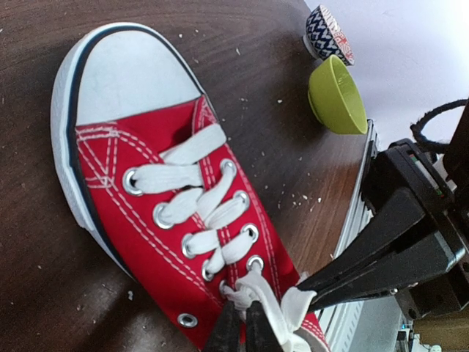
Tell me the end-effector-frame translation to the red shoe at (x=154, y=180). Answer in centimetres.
Left: 3.2 cm / up: 5.3 cm / forward: 1.3 cm
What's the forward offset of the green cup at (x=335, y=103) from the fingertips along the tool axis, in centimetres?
21.4 cm
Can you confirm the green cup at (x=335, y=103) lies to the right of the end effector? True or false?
True
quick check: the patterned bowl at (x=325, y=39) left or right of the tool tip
Right
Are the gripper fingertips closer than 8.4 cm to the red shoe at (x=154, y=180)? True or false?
True
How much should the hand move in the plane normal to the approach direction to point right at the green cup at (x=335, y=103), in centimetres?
Right: 10.7 cm / up: 6.4 cm
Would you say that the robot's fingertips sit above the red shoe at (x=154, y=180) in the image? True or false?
False
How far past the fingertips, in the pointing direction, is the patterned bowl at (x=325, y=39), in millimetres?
305 mm
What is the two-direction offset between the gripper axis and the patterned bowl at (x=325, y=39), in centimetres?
Right: 12.0 cm / up: 15.3 cm
